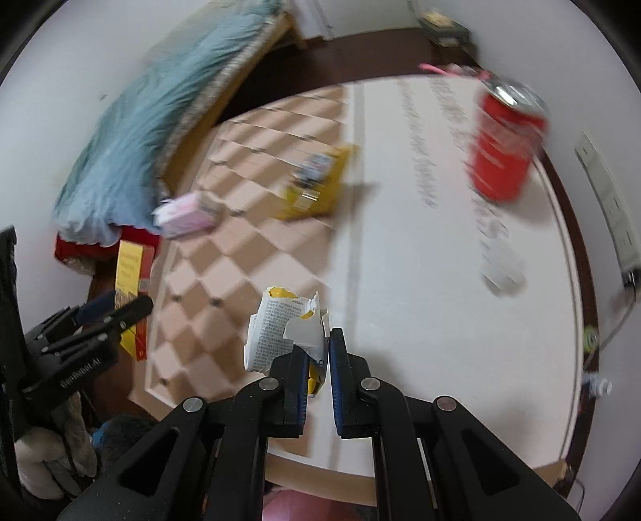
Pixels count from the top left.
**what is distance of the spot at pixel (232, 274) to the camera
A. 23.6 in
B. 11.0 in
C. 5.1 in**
B.

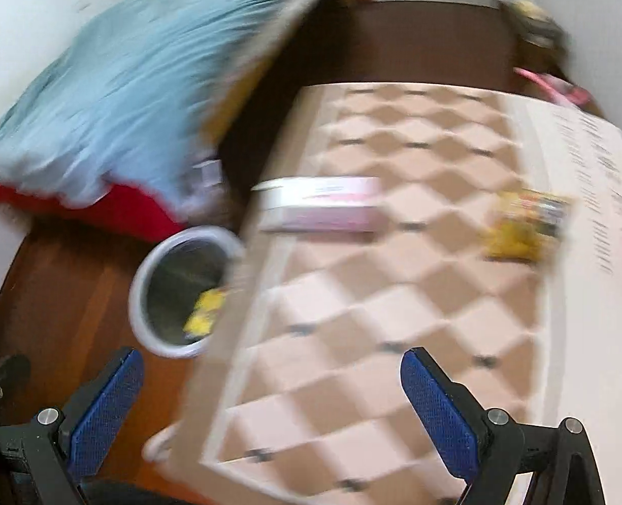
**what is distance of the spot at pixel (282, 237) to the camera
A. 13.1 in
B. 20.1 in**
A.

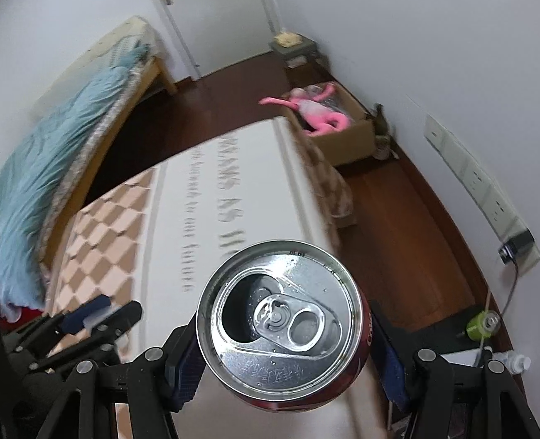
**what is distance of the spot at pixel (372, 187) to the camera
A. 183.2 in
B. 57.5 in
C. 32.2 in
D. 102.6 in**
C.

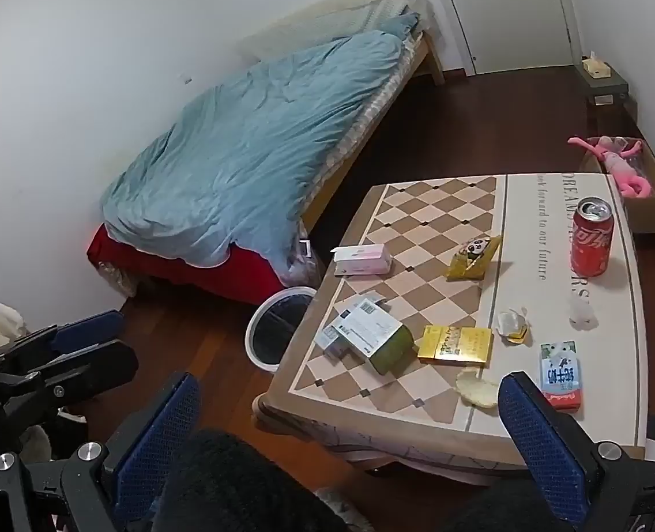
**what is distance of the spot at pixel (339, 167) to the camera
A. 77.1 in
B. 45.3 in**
B.

